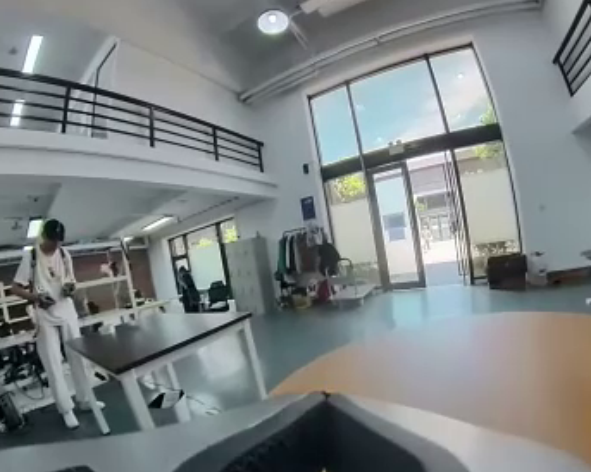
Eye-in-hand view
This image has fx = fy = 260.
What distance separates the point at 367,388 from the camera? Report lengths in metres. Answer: 0.44 m
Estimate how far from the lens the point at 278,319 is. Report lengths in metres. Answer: 3.97 m
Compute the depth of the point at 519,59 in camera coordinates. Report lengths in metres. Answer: 2.80 m
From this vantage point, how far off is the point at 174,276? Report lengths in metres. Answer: 6.61 m
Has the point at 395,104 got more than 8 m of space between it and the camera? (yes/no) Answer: no
